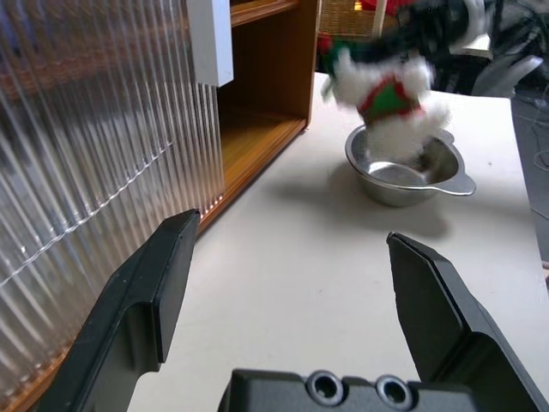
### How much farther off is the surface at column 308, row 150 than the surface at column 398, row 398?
Approx. 35.3 cm.

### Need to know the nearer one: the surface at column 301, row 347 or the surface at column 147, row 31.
The surface at column 147, row 31.

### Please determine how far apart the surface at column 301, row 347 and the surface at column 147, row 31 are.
Approx. 20.3 cm.

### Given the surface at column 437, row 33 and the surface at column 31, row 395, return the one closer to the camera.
The surface at column 31, row 395.

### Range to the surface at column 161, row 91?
Approx. 20.0 cm.

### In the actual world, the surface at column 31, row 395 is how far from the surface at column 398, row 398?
Approx. 19.2 cm.

